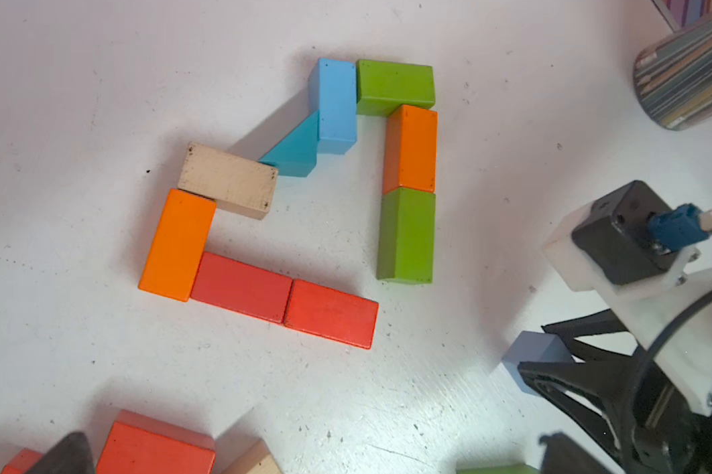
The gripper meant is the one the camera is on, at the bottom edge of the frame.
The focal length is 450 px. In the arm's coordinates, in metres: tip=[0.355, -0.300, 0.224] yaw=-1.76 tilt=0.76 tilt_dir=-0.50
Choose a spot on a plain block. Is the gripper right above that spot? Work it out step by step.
Plain block: at (228, 179)
Spot straight below the gripper: (219, 368)
Error right in the image ≈ -0.003 m
Error up in the image ≈ 0.109 m
Image right, in the arm's axes = (cos(yaw), sin(yaw)) = (cos(-1.76), sin(-1.76)) = (-0.188, -0.982)
Image up, in the arm's axes = (-sin(yaw), cos(yaw)) = (0.982, -0.188)
Move = error right × image right + error up × image up = -0.003 × (-0.188, -0.982) + 0.109 × (0.982, -0.188) = (0.108, -0.018) m
New position = tip + move = (0.355, -0.300) + (0.108, -0.018) = (0.463, -0.318) m
Length of the move = √(0.108² + (-0.018)²) = 0.109 m
Lined up (within 0.02 m)? 0.109 ≥ 0.02, so no
